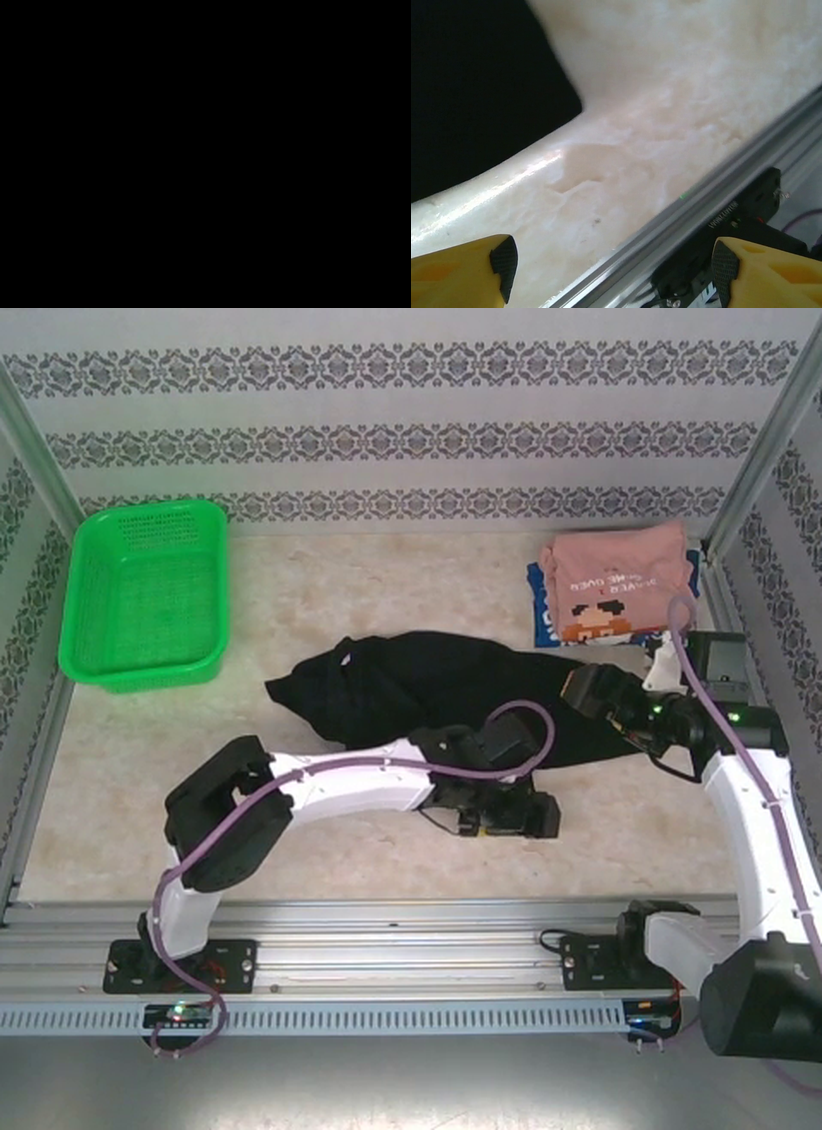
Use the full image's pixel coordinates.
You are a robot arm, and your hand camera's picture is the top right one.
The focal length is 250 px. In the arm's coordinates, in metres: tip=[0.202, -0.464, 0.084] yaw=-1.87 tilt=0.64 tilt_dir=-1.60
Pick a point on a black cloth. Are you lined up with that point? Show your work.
Black cloth: pixel (476, 90)
Going straight down, the gripper lands at: (549, 189)
Offset right in the picture: about -0.031 m
Offset up in the picture: about 0.055 m
Picture right, in the arm's axes = (cos(yaw), sin(yaw)) = (cos(-1.87), sin(-1.87)) = (-0.295, -0.956)
Picture up, in the arm's axes = (-sin(yaw), cos(yaw)) = (0.956, -0.295)
Move = offset right * picture right + offset up * picture up = -0.031 * (-0.295, -0.956) + 0.055 * (0.956, -0.295) = (0.062, 0.013) m
New position = tip + move = (0.202, -0.464) + (0.062, 0.013) = (0.264, -0.451) m
Length of the move = sqrt(0.062^2 + 0.013^2) = 0.063 m
Lined up (within 0.02 m)? 0.063 >= 0.02, so no
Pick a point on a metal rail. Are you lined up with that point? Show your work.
Metal rail: pixel (713, 193)
Going straight down, the gripper lands at: (549, 189)
Offset right in the picture: about 0.173 m
Offset up in the picture: about -0.050 m
Picture right, in the arm's axes = (cos(yaw), sin(yaw)) = (cos(-1.87), sin(-1.87)) = (-0.295, -0.956)
Picture up, in the arm's axes = (-sin(yaw), cos(yaw)) = (0.956, -0.295)
Move = offset right * picture right + offset up * picture up = 0.173 * (-0.295, -0.956) + (-0.050) * (0.956, -0.295) = (-0.099, -0.151) m
New position = tip + move = (0.202, -0.464) + (-0.099, -0.151) = (0.103, -0.615) m
Length of the move = sqrt((-0.099)^2 + (-0.151)^2) = 0.181 m
Lined up (within 0.02 m)? 0.181 >= 0.02, so no
